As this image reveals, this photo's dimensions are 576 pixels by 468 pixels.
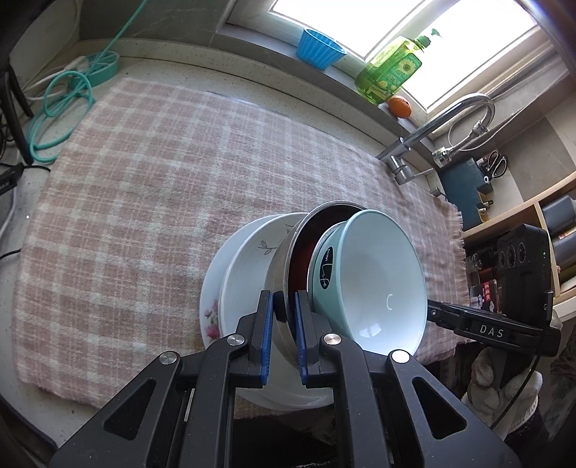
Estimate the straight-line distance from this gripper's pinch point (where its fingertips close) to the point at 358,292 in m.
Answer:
0.062

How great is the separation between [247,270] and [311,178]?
19.0 cm

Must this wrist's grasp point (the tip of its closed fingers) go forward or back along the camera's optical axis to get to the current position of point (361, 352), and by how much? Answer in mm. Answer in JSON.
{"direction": "back", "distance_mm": 61}

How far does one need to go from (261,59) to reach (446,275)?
0.668 metres

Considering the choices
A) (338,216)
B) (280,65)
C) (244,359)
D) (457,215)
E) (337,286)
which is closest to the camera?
(244,359)

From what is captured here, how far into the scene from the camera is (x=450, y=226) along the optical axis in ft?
1.815

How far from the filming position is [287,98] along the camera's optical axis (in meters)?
0.425

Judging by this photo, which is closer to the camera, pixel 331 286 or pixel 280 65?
pixel 331 286

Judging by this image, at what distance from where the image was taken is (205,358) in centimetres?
6.7

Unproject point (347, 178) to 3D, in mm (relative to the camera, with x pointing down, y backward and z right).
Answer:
(-103, -353, 106)

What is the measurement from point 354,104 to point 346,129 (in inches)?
2.77

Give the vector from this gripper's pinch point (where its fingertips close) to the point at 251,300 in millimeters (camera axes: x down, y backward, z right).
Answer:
(13, -38, -25)

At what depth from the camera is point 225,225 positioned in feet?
0.743

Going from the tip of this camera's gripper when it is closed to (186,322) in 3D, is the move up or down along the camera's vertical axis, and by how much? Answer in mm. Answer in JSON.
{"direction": "down", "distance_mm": 41}

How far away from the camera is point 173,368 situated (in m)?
0.060

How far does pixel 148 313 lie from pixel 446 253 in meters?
0.647

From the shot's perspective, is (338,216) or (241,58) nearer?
(338,216)

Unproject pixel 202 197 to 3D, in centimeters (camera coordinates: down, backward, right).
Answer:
(-4.4, -22.3, -8.7)

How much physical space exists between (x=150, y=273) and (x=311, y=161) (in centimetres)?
26.9

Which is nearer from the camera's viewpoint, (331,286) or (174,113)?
(331,286)

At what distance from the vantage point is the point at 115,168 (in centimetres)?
18.2

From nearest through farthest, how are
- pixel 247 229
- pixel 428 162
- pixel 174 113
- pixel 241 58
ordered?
pixel 247 229, pixel 174 113, pixel 241 58, pixel 428 162

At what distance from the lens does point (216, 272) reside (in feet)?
0.589

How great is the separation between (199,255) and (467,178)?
0.825 m

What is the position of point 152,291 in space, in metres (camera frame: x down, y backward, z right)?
(0.047, -0.171, -0.119)

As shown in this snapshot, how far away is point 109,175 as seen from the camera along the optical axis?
6.96 inches

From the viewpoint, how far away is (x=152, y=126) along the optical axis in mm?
218
